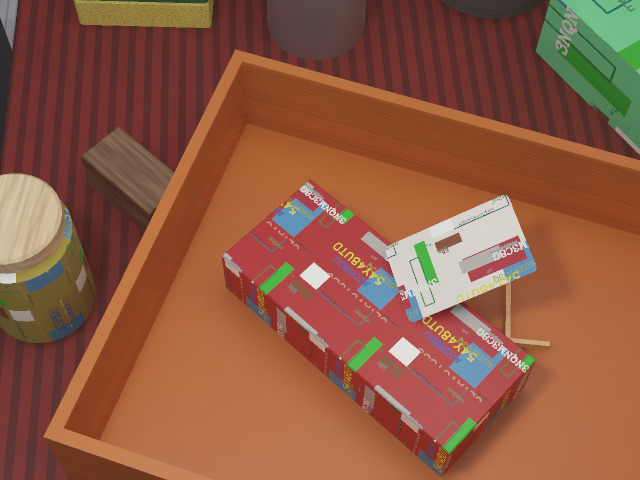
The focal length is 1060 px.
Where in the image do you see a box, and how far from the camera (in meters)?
[370, 329], 0.661 meters

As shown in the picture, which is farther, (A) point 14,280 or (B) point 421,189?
(B) point 421,189

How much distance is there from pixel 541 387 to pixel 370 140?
213 mm

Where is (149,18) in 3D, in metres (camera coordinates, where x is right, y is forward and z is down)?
(-0.135, 0.837, -0.175)

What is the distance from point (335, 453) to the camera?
667 millimetres

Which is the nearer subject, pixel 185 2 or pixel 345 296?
pixel 345 296

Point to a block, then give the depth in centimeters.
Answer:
[127, 176], 72.7 centimeters

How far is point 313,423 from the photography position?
67.7cm

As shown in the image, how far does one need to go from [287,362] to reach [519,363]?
15.2 centimetres

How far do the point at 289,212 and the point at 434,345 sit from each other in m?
0.133

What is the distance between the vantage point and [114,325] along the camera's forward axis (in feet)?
2.076

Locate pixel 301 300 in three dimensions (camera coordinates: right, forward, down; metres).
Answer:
(-0.012, 0.670, 0.038)

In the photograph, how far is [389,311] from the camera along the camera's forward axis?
2.189ft

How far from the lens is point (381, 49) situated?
839 mm

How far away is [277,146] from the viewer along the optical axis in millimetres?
786

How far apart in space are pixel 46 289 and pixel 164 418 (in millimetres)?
112

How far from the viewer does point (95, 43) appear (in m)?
0.838

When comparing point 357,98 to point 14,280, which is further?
point 357,98

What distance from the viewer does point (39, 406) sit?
68.4 cm
